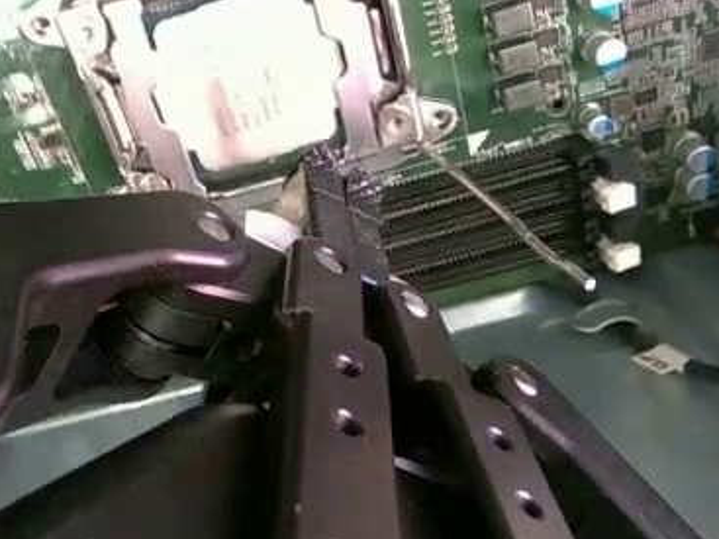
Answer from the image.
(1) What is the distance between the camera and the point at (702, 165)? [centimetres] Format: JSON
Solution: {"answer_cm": 22.7}
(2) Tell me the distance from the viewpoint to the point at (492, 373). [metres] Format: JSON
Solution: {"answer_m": 0.118}
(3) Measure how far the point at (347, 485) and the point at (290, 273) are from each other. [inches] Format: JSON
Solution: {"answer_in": 1.7}
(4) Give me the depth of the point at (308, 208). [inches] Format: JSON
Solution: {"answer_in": 5.5}
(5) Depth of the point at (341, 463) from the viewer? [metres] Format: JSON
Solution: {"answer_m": 0.076}
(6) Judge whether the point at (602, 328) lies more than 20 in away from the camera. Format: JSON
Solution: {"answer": false}
